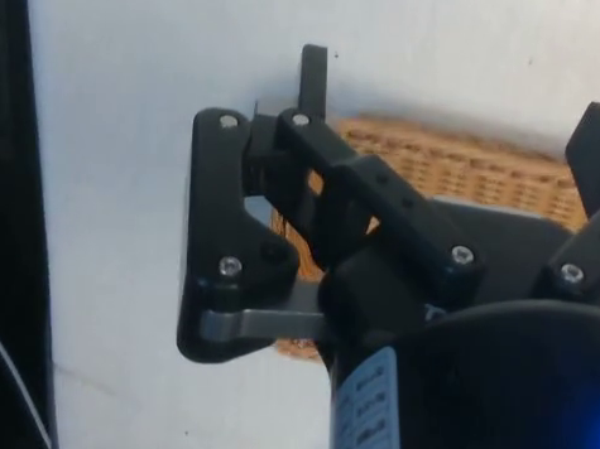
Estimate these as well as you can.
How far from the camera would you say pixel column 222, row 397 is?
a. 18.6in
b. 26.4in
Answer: b. 26.4in
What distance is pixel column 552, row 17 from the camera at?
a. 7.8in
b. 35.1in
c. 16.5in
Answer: c. 16.5in
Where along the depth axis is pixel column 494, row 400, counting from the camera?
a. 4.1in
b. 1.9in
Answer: a. 4.1in
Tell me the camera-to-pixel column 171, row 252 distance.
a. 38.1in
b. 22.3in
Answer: b. 22.3in
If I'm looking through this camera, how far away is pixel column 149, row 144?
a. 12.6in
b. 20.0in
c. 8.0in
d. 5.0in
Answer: b. 20.0in
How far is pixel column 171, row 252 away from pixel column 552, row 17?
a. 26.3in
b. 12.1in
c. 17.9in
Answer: b. 12.1in
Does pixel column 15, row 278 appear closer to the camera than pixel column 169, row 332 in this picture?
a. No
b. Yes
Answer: a. No
